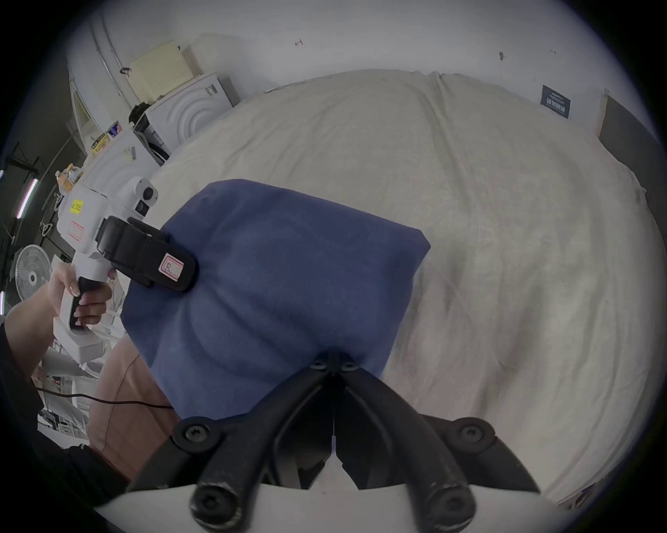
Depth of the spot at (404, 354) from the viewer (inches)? approx. 4.4 inches
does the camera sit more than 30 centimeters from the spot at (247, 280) no
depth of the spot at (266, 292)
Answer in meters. approx. 0.135 meters
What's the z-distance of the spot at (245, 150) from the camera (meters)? approx. 0.303 meters
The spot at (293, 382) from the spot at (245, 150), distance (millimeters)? approx. 381 millimeters
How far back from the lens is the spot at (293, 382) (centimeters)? approx. 7.5 centimeters
